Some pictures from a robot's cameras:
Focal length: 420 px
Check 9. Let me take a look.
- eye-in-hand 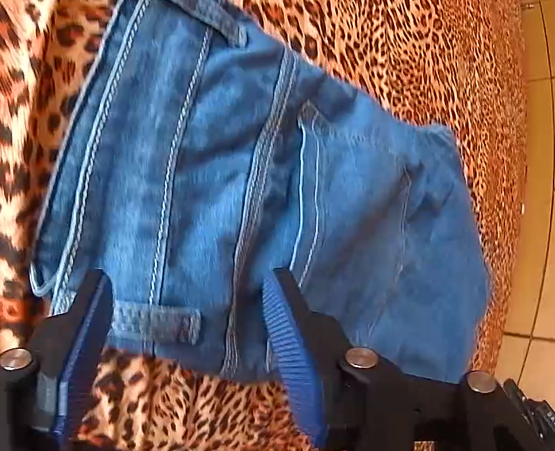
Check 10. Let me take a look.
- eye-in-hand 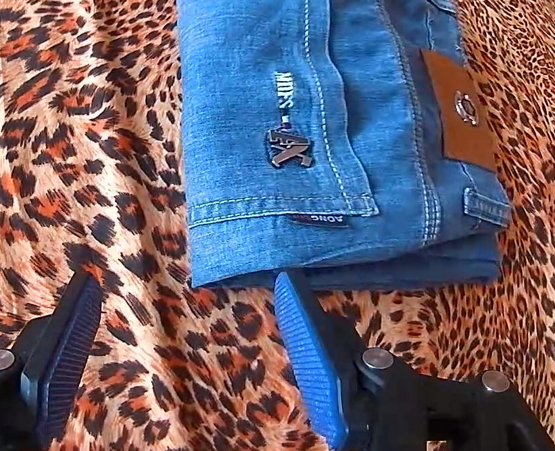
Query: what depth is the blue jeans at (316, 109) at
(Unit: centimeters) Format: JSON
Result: {"result_cm": 19.0}
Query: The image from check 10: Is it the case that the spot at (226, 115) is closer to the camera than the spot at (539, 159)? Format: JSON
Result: {"result": true}
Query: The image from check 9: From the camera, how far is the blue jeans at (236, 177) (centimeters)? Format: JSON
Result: {"result_cm": 19.8}
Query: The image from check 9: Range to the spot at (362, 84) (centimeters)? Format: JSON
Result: {"result_cm": 33.1}
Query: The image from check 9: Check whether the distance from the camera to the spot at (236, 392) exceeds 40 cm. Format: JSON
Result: {"result": false}
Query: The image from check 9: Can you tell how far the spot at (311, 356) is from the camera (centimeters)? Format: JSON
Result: {"result_cm": 8.5}
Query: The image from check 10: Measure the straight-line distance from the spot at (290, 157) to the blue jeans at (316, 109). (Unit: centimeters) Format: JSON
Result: {"result_cm": 2.8}
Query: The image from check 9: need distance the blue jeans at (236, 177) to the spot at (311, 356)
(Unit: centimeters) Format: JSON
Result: {"result_cm": 12.6}
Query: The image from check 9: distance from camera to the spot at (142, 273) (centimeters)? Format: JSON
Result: {"result_cm": 16.0}
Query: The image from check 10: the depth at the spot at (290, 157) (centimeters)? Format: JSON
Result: {"result_cm": 18.4}
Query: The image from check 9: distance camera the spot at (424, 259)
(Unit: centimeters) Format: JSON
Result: {"result_cm": 39.0}
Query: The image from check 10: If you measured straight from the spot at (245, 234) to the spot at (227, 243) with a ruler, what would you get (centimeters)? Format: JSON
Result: {"result_cm": 0.8}
